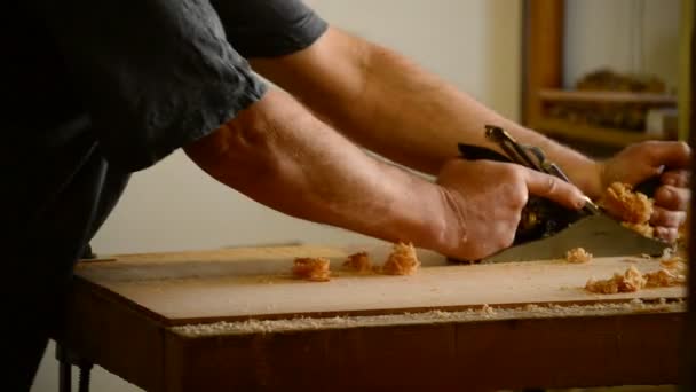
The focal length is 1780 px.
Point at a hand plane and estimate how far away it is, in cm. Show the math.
Position in the image: (556, 219)
Opposite edges: (458, 146), (659, 253)
Span in pixels = √((659 − 458)² + (253 − 146)²) = 228 px
Real span ≈ 26.0 cm
Distance from the camera = focal length × real span / span in pixels = 1780 × 26.0 / 228 = 203.0 cm
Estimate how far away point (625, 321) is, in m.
1.732
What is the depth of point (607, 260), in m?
2.013
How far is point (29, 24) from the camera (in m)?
1.801
